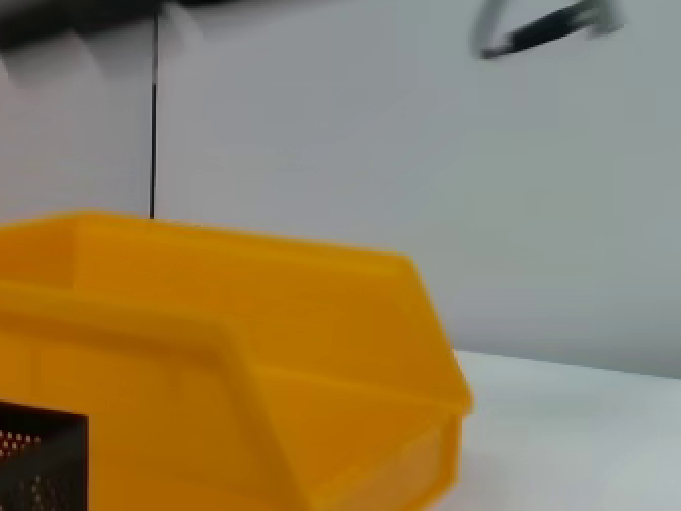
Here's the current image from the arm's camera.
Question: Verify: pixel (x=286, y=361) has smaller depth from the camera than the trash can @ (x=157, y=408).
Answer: No.

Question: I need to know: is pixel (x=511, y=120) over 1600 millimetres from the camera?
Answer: No.

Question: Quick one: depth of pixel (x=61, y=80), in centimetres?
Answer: 78.5

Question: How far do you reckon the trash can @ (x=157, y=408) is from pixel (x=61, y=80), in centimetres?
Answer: 38.9

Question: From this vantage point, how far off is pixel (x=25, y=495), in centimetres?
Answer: 33.2

